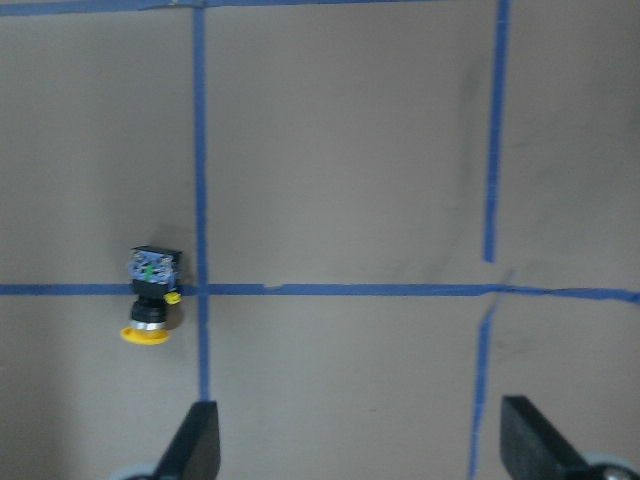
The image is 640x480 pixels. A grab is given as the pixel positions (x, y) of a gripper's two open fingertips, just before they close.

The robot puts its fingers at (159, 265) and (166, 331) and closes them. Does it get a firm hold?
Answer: No

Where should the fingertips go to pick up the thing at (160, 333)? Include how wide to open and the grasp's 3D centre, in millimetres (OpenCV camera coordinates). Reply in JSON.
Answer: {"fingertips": [[130, 286], [196, 298]], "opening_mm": 58, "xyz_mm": [-135, 43, 396]}

